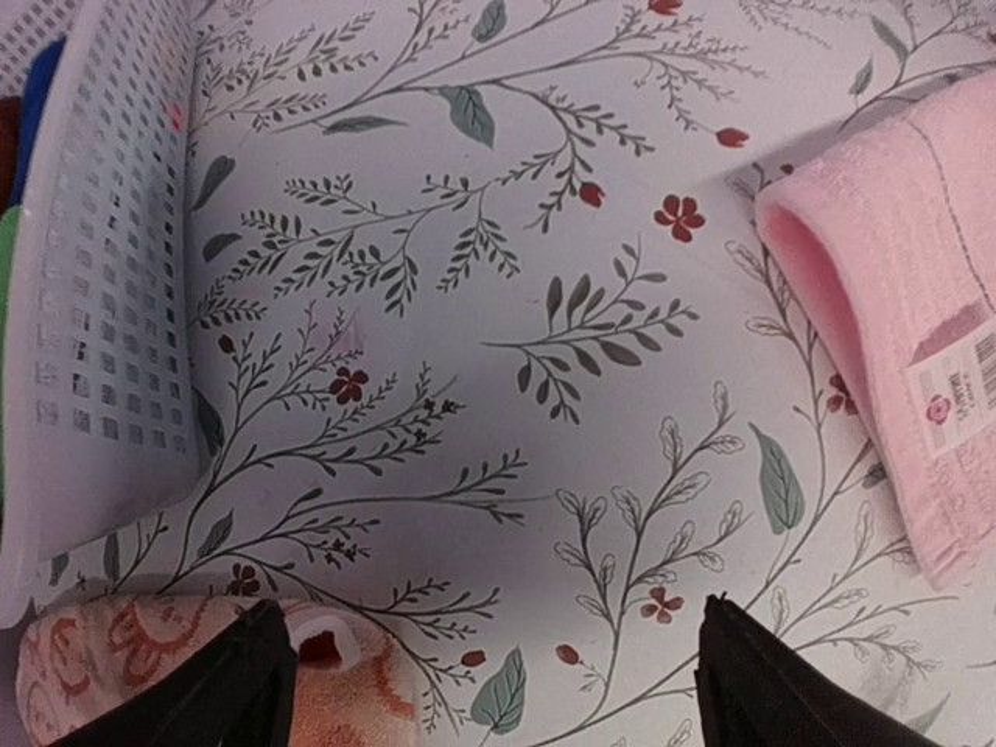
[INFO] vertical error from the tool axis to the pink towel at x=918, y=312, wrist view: up 0.048 m
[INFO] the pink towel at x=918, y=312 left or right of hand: right
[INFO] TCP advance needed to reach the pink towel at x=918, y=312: 0.057 m
